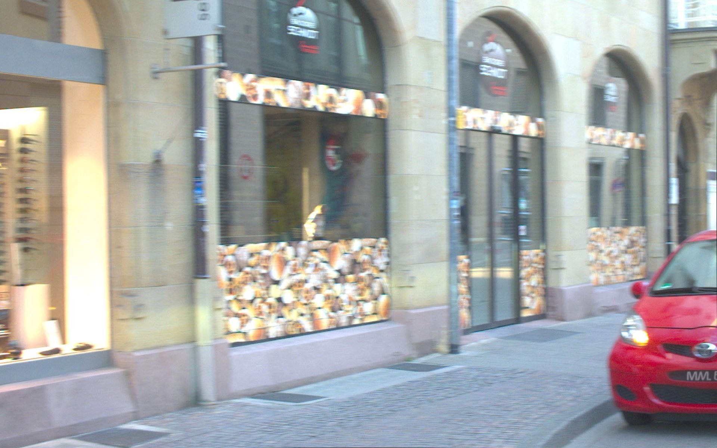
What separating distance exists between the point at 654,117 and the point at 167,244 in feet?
39.9

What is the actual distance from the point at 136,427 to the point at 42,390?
818 millimetres

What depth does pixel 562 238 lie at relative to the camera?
16.0 metres

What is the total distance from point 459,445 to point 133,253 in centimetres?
266

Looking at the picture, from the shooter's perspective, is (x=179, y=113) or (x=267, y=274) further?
(x=267, y=274)

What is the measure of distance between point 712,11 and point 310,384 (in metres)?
13.6

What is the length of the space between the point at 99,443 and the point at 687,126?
14.0 m

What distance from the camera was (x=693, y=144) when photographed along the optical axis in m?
21.9

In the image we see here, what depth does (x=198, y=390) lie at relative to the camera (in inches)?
369

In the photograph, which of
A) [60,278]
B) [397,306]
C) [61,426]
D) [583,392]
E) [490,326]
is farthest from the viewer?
[490,326]

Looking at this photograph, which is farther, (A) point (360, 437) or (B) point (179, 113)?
(B) point (179, 113)

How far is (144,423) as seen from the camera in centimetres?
892

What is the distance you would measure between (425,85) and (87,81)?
15.2 ft

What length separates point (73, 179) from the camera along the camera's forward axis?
949cm

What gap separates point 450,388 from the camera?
10730 millimetres

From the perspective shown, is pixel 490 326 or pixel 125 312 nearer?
pixel 125 312

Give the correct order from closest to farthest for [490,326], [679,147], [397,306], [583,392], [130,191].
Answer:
[130,191] < [583,392] < [397,306] < [490,326] < [679,147]

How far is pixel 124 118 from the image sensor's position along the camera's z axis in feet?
29.5

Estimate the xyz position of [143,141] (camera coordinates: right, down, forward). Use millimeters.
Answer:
(-1489, -545, 8965)

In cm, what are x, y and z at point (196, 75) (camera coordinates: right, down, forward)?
(-113, -101, 905)

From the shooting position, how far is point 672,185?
1961 centimetres

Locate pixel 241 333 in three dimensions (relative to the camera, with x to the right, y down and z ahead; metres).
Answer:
(-0.92, 0.91, 10.28)

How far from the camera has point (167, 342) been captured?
9.13 meters
